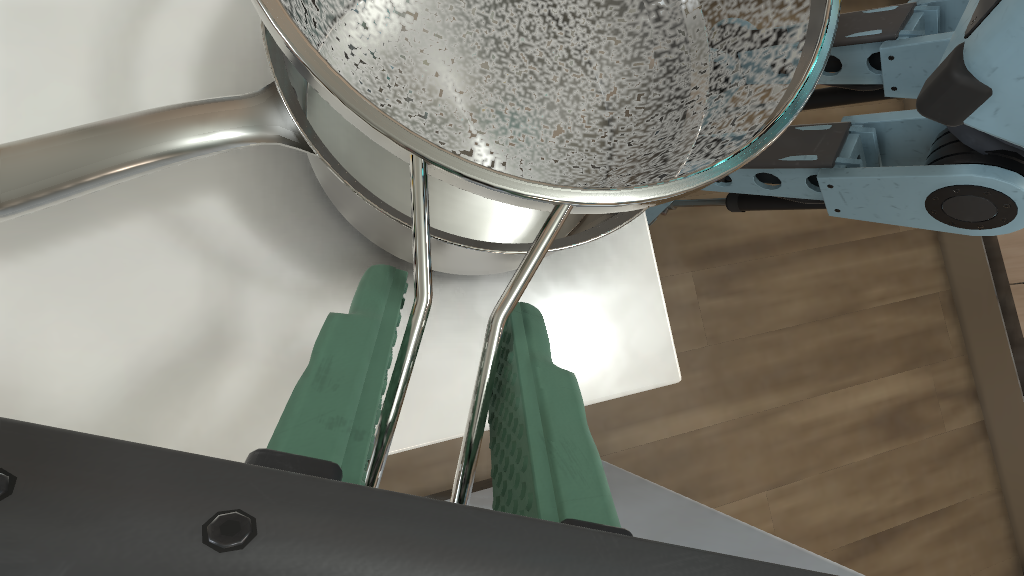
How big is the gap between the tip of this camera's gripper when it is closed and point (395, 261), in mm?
144

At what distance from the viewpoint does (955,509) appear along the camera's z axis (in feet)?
4.880

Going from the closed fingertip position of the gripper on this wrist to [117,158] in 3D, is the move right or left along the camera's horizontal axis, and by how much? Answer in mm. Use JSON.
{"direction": "left", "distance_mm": 111}

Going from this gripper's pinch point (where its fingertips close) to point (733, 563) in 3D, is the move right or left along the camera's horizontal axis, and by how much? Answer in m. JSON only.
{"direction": "right", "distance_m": 0.045}

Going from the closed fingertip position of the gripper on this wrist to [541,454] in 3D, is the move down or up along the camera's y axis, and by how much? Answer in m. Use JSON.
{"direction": "down", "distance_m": 0.022}

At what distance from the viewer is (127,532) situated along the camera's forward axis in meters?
0.049

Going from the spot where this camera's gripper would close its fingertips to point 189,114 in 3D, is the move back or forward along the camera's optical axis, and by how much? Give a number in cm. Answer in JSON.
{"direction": "forward", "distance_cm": 3.8}

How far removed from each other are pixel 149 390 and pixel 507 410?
0.212m

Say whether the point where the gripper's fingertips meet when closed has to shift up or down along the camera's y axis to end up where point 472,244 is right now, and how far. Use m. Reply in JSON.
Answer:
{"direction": "up", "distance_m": 0.023}

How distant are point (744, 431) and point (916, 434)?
0.529 m

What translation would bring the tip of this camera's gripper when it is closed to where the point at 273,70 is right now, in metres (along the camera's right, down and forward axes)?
(-0.065, -0.082, 0.040)

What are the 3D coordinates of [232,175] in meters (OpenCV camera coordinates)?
(-0.136, -0.055, 0.272)

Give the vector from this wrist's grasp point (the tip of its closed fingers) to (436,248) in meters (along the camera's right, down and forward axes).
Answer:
(-0.014, -0.024, 0.080)

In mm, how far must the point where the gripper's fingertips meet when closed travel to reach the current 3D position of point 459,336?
141

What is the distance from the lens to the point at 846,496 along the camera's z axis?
4.613 feet

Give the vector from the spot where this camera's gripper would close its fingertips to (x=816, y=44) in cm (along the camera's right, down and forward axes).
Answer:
(10.8, -8.0, 1.5)

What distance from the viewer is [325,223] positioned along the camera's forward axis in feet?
0.920

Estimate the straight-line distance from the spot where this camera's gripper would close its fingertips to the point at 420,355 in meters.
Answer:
0.139

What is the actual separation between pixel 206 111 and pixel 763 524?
1486mm

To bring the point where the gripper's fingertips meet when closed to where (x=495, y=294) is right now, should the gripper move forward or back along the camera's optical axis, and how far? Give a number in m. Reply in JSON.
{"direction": "forward", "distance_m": 0.147}
